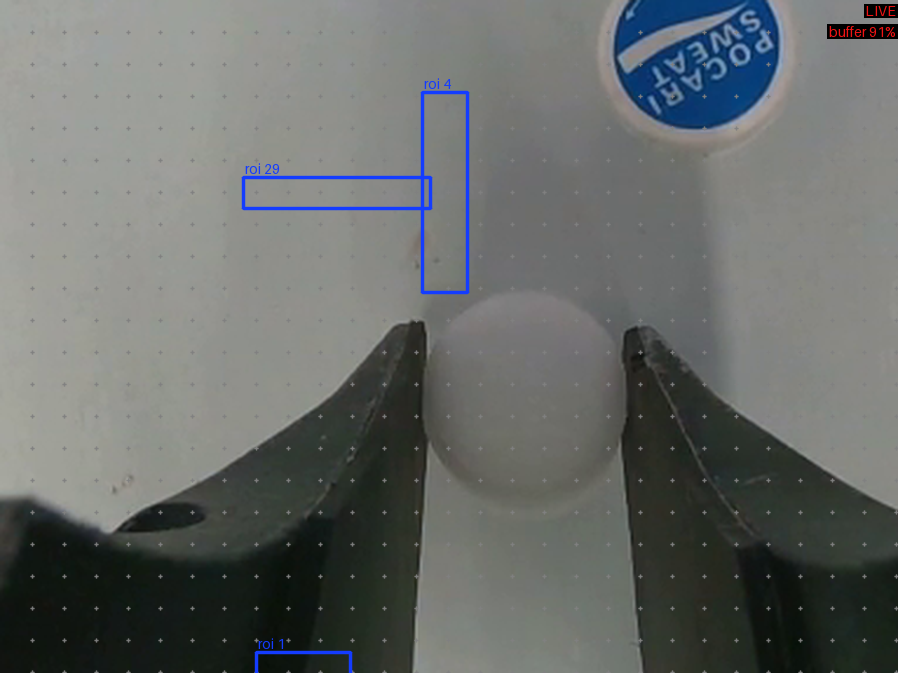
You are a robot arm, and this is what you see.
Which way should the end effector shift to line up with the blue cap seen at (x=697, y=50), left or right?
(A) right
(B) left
A
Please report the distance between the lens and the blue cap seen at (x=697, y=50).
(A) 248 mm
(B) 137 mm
B
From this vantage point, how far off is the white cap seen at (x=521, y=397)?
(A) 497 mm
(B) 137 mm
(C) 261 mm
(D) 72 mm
B
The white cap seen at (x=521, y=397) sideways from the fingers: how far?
left 1 mm
